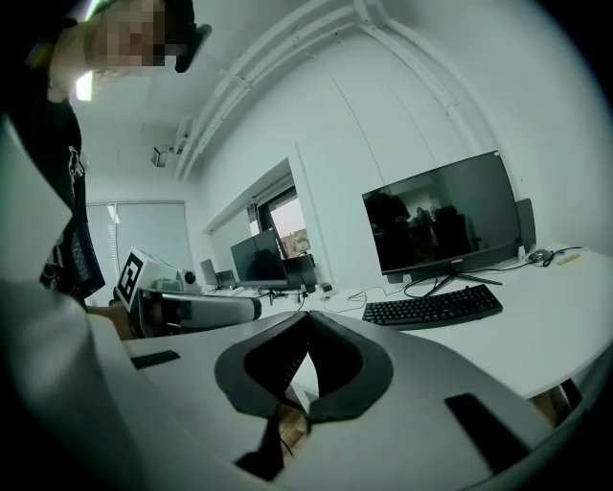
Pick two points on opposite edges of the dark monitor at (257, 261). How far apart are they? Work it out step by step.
Real size ≈ 35.9 cm
Opposite edges: (251, 238), (265, 286)
Size in the image = sqrt((265 - 251)^2 + (286 - 238)^2) = 50 px
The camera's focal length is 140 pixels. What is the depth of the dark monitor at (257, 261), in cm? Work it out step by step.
Distance = focal length * real size / size in the image = 140 * 35.9 / 50 = 100.5 cm
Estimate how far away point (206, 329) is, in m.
0.112
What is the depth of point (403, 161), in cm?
66.0
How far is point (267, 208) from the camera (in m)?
1.695
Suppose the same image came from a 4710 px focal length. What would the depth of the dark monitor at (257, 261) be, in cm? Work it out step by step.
Distance = focal length * real size / size in the image = 4710 * 35.9 / 50 = 3381.8 cm
